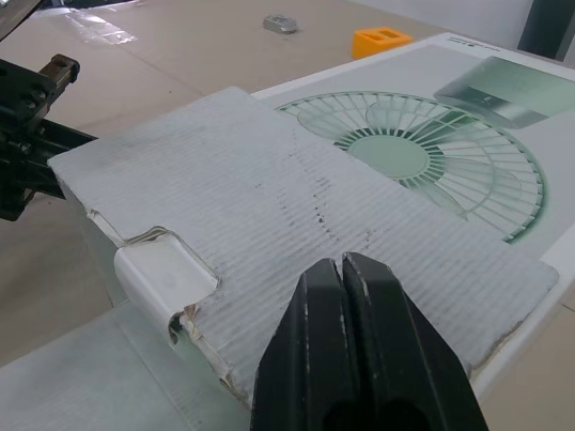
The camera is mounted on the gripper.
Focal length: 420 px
Tell me the distance between the camera and point (452, 37). Round it.
Maybe 26 cm.

How far away from the viewer does point (290, 239) sit? Round it.
The depth is 12 cm.

Work out whether point (78, 285) or point (369, 389) is the more distant one.
Point (78, 285), I'd say.

